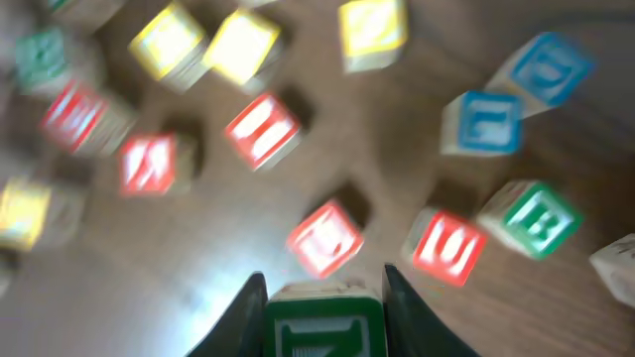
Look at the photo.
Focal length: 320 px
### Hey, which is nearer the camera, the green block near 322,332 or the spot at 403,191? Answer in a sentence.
Measured from the camera, the closer of the green block near 322,332 and the spot at 403,191 is the green block near 322,332.

